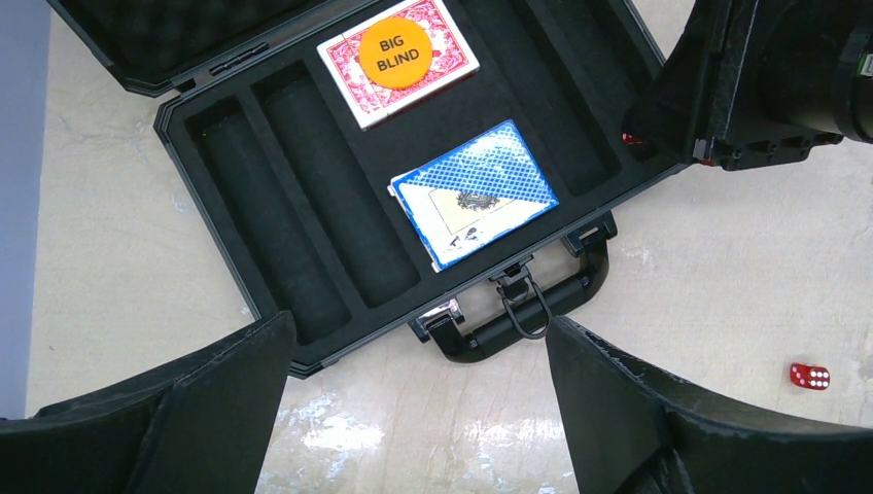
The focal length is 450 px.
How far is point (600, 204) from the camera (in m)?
0.30
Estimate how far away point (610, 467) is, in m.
0.09
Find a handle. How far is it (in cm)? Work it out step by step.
Location: (470, 347)
Edges: (445, 355), (608, 253)
Apparent span = √((608 − 445)² + (355 − 253)²) = 192 px
True span ≈ 13.9 cm
Distance from the camera = focal length × true span / apparent span = 450 × 13.9 / 192 = 32.6 cm
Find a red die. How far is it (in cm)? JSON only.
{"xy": [810, 376], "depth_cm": 33.7}
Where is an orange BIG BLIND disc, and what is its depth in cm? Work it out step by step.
Location: (395, 40)
Edges: (359, 53), (431, 53)
Apparent span = 431 − 359 = 72 px
True span ≈ 4.8 cm
Distance from the camera = focal length × true span / apparent span = 450 × 4.8 / 72 = 30.0 cm
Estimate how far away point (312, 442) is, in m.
0.34
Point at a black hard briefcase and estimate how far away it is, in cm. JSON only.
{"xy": [286, 172], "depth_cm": 29.8}
